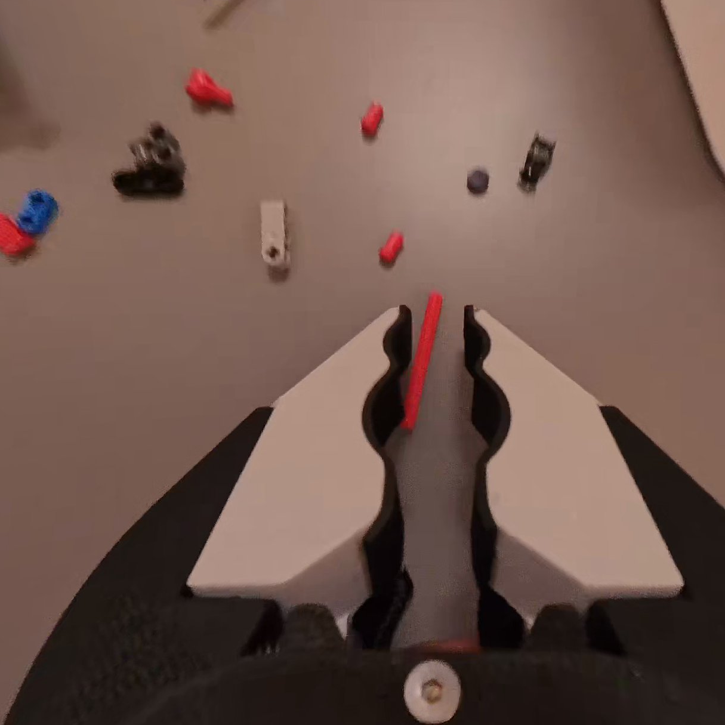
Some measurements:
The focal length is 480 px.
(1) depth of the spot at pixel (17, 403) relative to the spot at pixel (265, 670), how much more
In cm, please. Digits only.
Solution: 13.5
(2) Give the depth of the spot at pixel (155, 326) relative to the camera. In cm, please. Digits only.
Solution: 18.4
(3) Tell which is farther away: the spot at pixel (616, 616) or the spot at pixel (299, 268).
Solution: spot at pixel (299, 268)
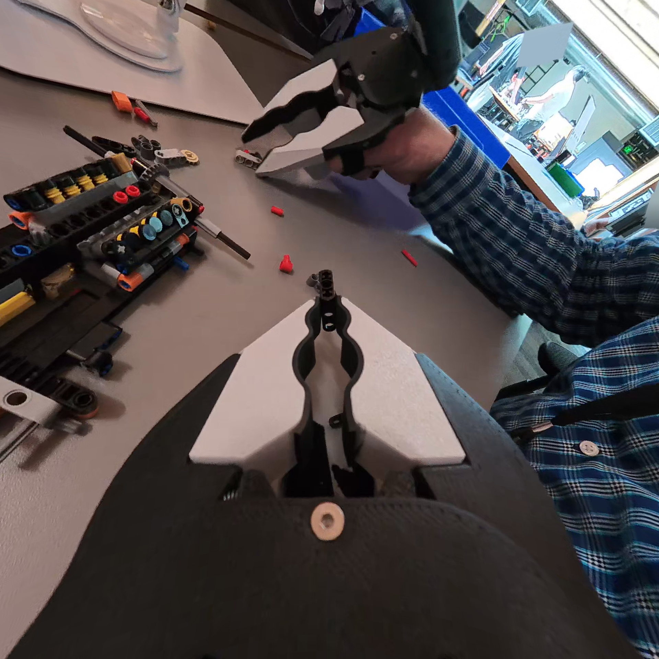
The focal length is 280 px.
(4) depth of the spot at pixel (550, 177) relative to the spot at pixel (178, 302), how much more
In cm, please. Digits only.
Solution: 182.2
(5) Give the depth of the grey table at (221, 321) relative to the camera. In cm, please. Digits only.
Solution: 16.9
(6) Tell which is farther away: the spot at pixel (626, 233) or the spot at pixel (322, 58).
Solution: spot at pixel (626, 233)
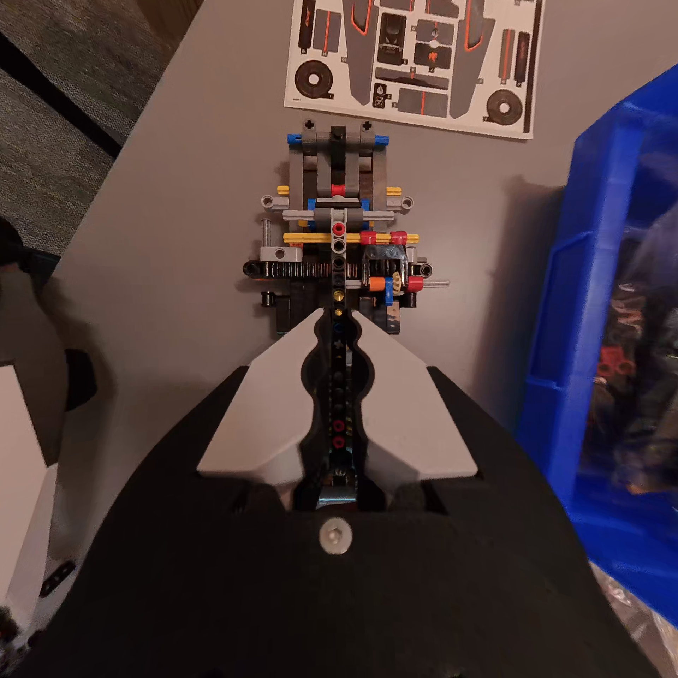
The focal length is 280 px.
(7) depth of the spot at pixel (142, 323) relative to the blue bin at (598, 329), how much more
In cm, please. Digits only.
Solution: 4.1
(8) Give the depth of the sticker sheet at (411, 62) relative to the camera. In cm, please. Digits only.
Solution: 18.3
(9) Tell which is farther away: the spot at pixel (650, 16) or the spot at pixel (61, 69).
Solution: spot at pixel (61, 69)
